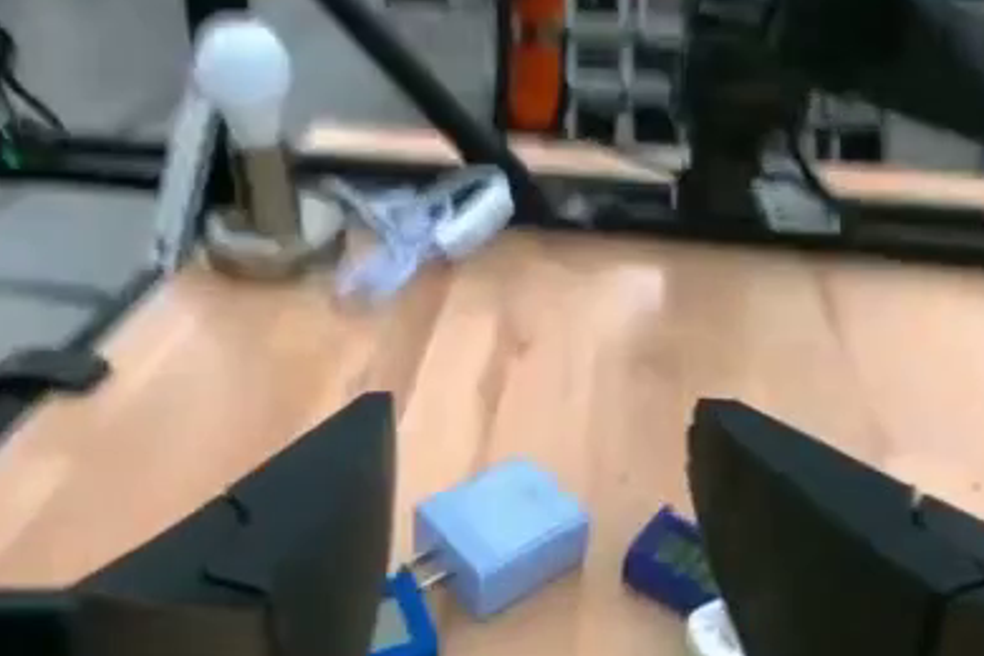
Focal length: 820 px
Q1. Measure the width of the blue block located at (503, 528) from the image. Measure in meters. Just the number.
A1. 0.058

